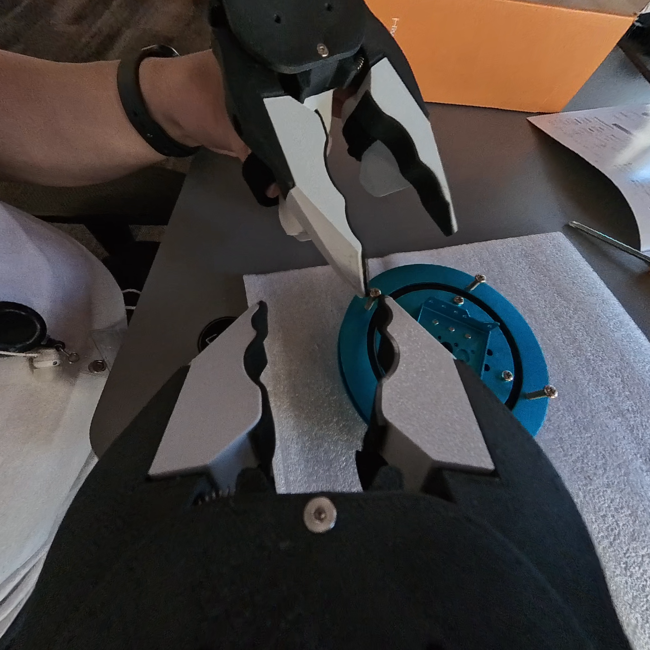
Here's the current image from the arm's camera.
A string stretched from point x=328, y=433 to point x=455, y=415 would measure 100 millimeters.
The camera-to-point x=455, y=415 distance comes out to 73 millimeters.
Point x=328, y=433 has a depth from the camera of 159 millimeters.
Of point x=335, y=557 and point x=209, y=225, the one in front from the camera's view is point x=335, y=557.
